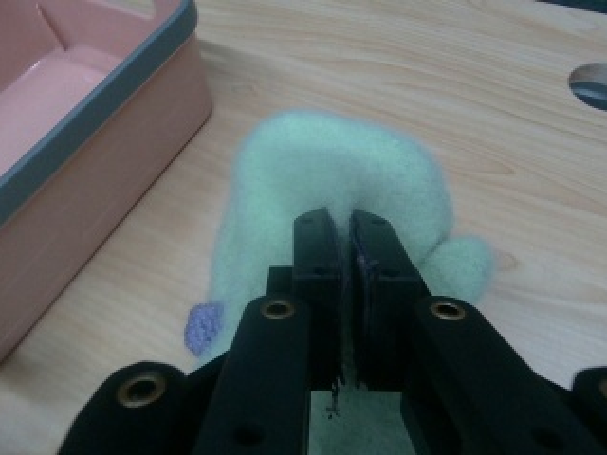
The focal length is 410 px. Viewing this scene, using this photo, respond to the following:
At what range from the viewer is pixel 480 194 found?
26.1 centimetres

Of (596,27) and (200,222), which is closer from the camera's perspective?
(200,222)

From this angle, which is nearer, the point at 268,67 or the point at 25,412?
the point at 25,412

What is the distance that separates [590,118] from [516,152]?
0.063 m

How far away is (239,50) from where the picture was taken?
0.344 meters

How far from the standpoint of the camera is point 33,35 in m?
0.333

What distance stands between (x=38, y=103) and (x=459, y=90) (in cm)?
32.8

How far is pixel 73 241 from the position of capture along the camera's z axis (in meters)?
0.232

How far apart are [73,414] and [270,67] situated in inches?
10.73

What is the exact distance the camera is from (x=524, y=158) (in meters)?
0.272

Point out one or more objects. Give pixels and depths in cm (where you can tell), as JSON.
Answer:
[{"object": "pale green glove", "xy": [323, 171]}, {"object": "pink bin", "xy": [38, 122], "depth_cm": 31.4}]

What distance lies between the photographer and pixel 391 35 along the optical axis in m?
0.342

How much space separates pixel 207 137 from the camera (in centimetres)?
29.9

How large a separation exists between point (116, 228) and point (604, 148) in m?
0.323

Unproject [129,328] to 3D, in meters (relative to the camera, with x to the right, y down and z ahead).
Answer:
(-0.098, 0.058, 0.232)

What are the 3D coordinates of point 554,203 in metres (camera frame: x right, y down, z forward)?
(0.154, -0.015, 0.254)

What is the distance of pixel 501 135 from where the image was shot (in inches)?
11.13

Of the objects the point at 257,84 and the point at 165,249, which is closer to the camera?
the point at 165,249
